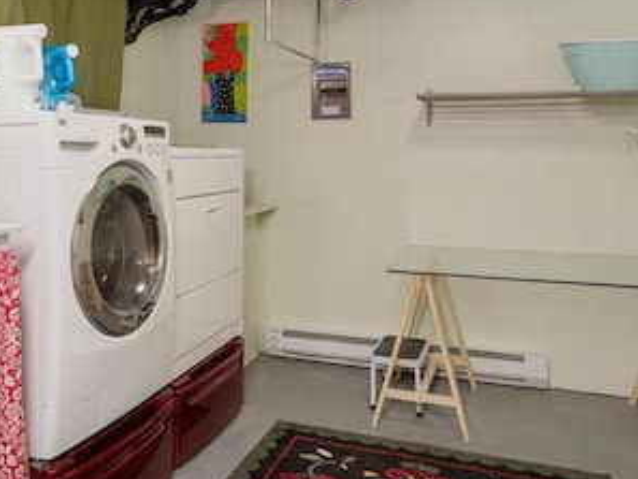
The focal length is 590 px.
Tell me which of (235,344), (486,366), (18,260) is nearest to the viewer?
(18,260)

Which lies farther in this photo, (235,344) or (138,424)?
(235,344)

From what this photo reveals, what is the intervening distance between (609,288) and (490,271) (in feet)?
2.44

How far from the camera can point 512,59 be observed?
122 inches

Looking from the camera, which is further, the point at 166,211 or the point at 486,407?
the point at 486,407

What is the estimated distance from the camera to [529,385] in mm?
3240

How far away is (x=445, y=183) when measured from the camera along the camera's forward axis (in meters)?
3.27

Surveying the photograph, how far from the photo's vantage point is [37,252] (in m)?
1.54

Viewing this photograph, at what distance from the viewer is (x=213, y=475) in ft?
7.47

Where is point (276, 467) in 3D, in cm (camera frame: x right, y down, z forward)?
(-18, 87, 236)

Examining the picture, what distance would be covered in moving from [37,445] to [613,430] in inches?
94.6

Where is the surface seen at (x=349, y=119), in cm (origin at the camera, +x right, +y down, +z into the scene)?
(16, -70, 335)

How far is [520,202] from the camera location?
319 centimetres

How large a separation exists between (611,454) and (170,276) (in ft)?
6.30

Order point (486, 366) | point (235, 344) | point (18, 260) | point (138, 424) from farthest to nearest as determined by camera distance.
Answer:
point (486, 366) > point (235, 344) > point (138, 424) > point (18, 260)

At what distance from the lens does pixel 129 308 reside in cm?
198

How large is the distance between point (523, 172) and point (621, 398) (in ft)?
3.98

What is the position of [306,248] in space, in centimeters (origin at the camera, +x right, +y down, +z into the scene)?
(-9, 4, 350)

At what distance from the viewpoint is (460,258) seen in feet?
10.1

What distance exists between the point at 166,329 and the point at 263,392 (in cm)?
107

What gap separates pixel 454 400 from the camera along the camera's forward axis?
2660mm

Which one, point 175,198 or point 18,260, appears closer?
point 18,260

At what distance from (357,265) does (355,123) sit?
81 cm
